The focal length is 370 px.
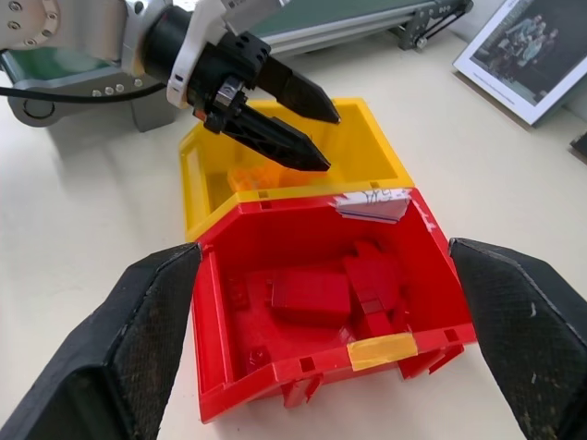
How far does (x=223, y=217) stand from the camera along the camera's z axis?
24.9 cm

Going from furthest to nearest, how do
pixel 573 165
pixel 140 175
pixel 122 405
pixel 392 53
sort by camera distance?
pixel 392 53 → pixel 573 165 → pixel 140 175 → pixel 122 405

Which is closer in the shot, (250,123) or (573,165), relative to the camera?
(250,123)

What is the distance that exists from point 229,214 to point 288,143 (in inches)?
2.43

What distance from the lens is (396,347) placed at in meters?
0.198

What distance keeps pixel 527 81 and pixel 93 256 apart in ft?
1.962

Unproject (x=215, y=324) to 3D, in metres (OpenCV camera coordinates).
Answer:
(-0.047, 0.064, 0.222)

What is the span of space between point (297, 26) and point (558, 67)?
0.363 metres

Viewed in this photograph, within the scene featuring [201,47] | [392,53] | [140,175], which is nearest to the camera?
[201,47]

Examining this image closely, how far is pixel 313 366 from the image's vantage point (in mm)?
183

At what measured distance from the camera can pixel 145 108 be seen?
14.83 inches

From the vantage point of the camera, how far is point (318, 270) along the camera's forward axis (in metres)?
0.302

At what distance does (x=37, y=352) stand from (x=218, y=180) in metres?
0.201

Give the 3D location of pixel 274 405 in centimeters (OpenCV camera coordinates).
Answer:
(-1.3, 12.4, 24.3)

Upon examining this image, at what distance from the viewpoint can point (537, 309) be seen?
0.223 ft

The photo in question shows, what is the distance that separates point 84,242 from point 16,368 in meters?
0.103

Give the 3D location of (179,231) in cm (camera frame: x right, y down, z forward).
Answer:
(-10.1, 1.0, 32.1)

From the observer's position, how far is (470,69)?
58.0 centimetres

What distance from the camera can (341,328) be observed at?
271 millimetres

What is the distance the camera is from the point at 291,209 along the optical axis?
0.817 feet

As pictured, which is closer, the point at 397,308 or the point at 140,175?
the point at 397,308

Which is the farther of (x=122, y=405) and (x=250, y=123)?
(x=250, y=123)

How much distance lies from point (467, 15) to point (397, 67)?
0.736 feet
